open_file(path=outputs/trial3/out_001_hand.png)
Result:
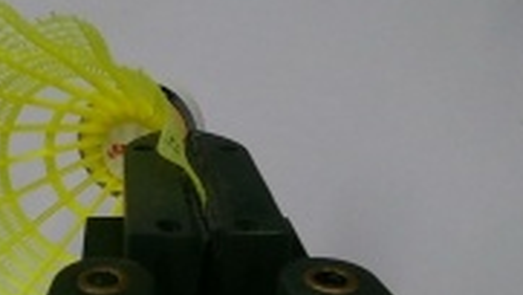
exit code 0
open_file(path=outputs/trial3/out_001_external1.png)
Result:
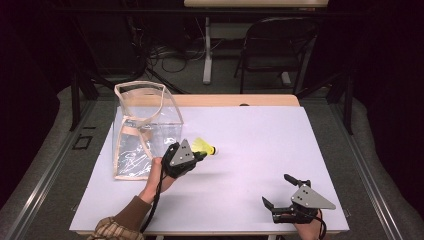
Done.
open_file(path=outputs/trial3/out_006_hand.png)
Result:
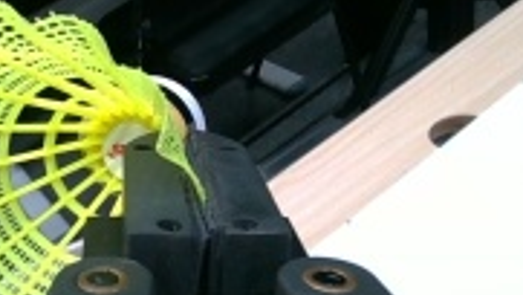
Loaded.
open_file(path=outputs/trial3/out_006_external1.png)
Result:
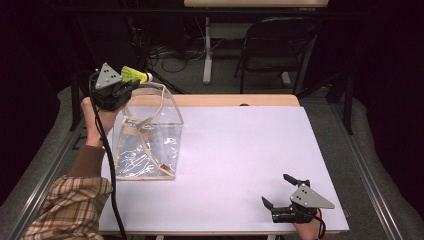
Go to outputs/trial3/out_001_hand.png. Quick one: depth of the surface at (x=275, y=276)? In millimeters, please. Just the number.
84
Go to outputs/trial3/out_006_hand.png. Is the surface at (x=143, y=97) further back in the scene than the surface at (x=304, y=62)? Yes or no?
no
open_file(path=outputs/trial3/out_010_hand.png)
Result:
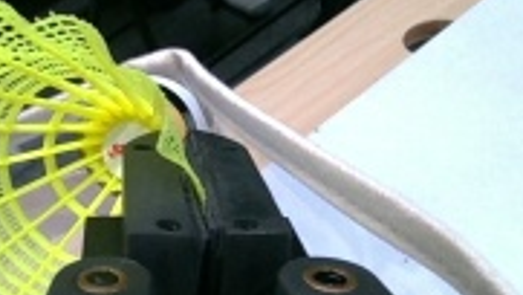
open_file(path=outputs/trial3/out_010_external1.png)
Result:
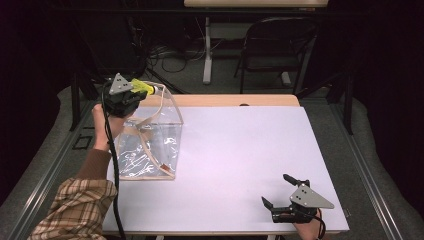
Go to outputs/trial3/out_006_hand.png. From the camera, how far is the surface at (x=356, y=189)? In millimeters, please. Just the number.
533
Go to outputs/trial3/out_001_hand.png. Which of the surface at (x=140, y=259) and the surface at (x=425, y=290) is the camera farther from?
surface at (x=425, y=290)
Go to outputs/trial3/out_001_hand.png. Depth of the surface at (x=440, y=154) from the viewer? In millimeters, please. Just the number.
246
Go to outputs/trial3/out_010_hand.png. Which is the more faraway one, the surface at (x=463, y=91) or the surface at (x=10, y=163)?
surface at (x=463, y=91)
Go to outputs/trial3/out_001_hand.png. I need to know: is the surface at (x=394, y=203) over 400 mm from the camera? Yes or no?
no
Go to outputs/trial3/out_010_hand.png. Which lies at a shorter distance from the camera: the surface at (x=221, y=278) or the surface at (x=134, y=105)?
surface at (x=221, y=278)
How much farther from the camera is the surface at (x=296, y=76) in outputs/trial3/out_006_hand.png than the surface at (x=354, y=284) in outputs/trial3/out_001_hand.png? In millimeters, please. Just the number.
1686
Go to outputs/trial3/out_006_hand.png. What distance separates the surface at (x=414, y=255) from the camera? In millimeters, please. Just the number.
443
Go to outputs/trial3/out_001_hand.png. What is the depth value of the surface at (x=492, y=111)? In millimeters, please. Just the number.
257
